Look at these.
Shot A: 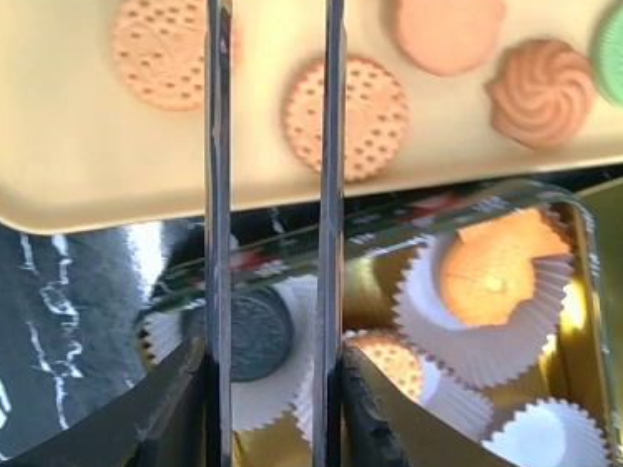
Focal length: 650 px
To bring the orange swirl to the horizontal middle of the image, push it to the left.
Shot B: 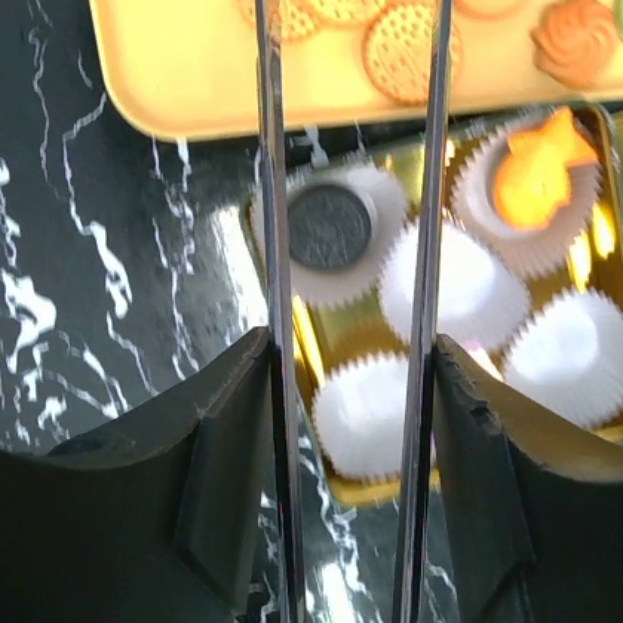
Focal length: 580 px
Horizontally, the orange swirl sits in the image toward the right.
